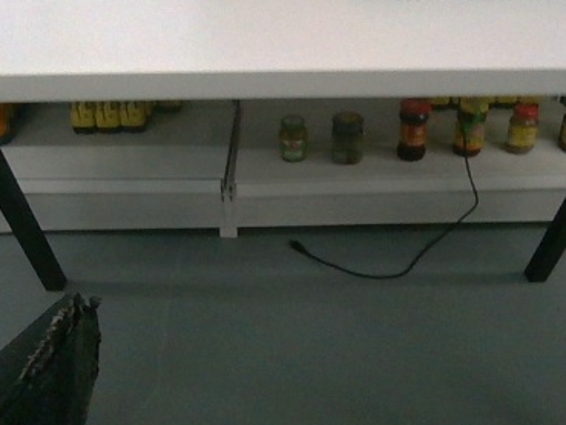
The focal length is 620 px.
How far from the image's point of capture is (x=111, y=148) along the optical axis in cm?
149.0

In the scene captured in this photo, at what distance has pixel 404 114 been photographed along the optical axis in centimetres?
139.5

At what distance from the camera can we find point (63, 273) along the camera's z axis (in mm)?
1333

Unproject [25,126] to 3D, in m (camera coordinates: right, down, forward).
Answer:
(-0.670, -0.226, 1.582)

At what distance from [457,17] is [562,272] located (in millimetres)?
1031

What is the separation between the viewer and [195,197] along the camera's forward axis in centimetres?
140.2

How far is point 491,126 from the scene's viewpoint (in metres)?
1.57

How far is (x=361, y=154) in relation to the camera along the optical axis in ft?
4.70

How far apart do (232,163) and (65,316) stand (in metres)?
1.38

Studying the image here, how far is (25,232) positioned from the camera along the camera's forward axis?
116.5 centimetres

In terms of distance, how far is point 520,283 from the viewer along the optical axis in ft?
4.41

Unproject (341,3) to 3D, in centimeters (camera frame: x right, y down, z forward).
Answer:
(5.1, -18.7, 53.5)

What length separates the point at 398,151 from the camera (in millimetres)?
1455

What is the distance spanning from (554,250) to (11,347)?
52.14 inches

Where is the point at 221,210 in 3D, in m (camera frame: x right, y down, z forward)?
(-0.144, -0.007, 1.426)
